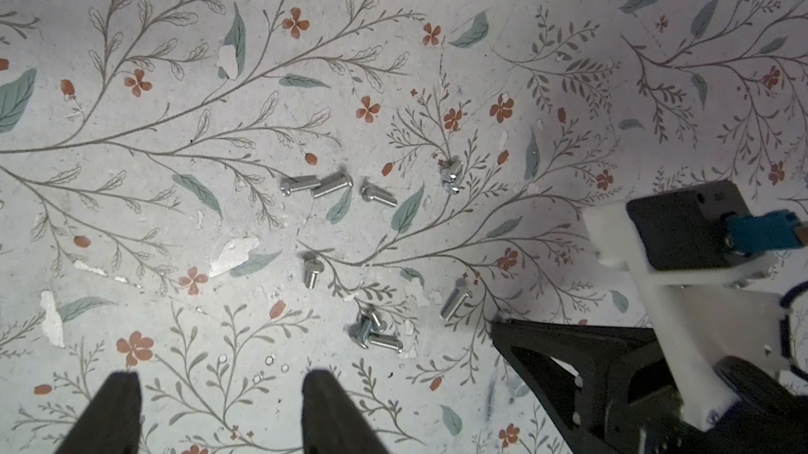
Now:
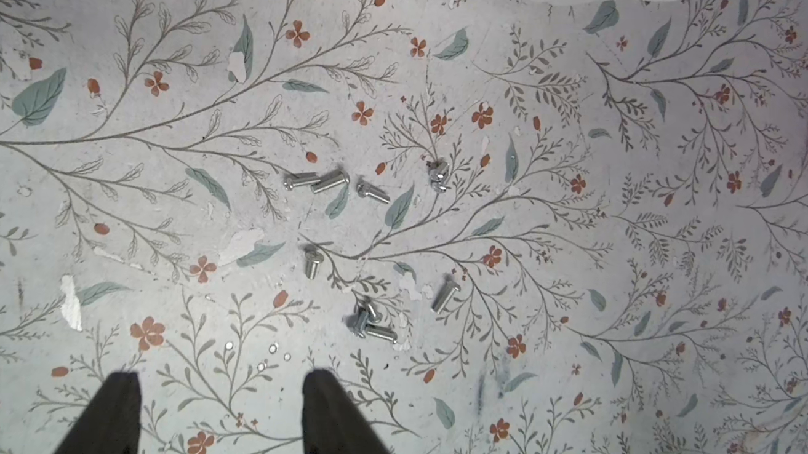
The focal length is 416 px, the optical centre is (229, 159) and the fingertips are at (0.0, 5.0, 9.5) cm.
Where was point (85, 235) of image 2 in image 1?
[64, 249]
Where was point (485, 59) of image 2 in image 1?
[506, 46]
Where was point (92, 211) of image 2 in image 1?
[71, 223]
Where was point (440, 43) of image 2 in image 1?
[456, 30]
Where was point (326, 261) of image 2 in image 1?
[327, 269]
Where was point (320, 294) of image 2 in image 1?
[320, 303]
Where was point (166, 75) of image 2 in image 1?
[148, 73]
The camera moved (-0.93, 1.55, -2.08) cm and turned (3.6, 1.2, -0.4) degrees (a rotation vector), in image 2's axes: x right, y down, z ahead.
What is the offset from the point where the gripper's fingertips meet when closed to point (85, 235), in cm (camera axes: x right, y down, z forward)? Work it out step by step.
In image 1: (64, 249)
Lens distortion: small
With the camera's turn undone = (64, 249) rotated by (-3.6, -1.2, 0.4) degrees = (50, 276)
Disparity in y = 276 - 235 = 41 px
Pixels from centre = 276 - 159 = 117 px
Depth = (focal length * move down - pixels from centre * move ahead) / disparity = (416 * 1.55 - 117 * (-2.08)) / 41 = (644.8 - (-243.36)) / 41 = 888.16 / 41 = 21.7 cm
Right of the camera ≈ -7.5 cm
Down from the camera ≈ 3.7 cm
Offset = (right, down, depth) - fingertips = (-7.5, 3.7, 21.7) - (0.0, 5.0, 9.5) = (-7.5, -1.3, 12.2) cm
Would closing now pinch that exact spot? no
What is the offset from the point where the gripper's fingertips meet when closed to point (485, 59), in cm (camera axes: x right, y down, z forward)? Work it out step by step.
In image 1: (506, 46)
Lens distortion: small
With the camera's turn undone = (506, 46) rotated by (-3.6, -1.2, 0.4) degrees = (490, 77)
Disparity in y = 77 - 59 = 18 px
Pixels from centre = 77 - 159 = -82 px
Depth = (focal length * move down - pixels from centre * move ahead) / disparity = (416 * 1.55 - (-82) * (-2.08)) / 18 = (644.8 - 170.56) / 18 = 474.24 / 18 = 26.3 cm
Right of the camera ≈ 16.3 cm
Down from the camera ≈ -5.9 cm
Offset = (right, down, depth) - fingertips = (16.3, -5.9, 26.3) - (0.0, 5.0, 9.5) = (16.3, -10.9, 16.8) cm
Would closing now pinch that exact spot? no
